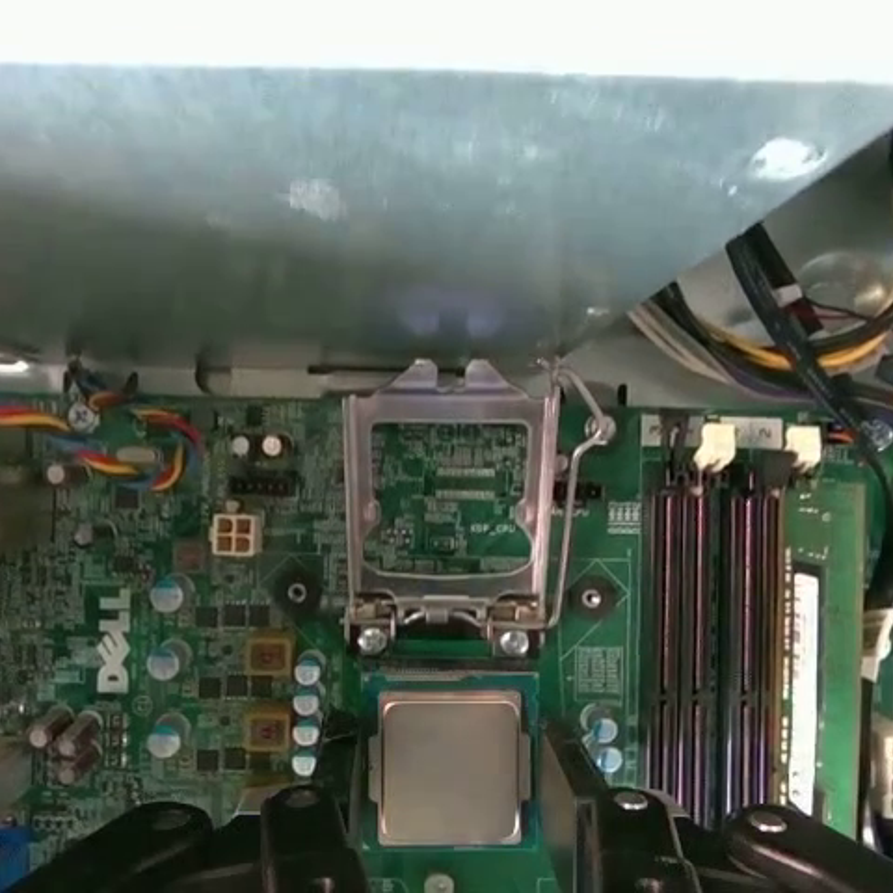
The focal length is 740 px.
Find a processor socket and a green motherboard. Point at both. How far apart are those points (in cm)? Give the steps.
Processor socket: at (449, 752), depth ≈ 15.3 cm
Green motherboard: at (159, 633), depth ≈ 18.8 cm
Offset across the image ≈ 7.4 cm
Depth offset = 18.8 - 15.3 = 3.5 cm
Total distance = sqrt(offset across the image^2 + depth offset^2) = sqrt(7.4^2 + 3.5^2) = 8.2 cm
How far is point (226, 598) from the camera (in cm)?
18.9
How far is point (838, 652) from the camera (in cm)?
15.8
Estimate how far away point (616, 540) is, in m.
0.190
